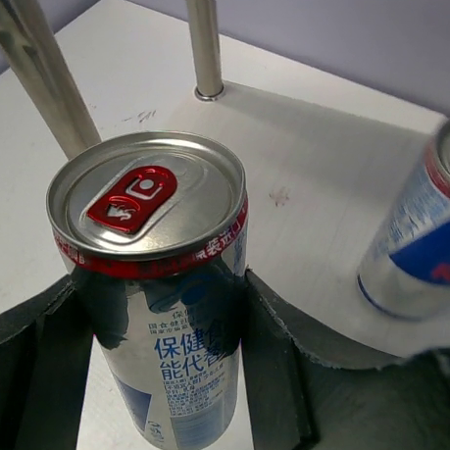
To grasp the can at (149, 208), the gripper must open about 1.9 inches.
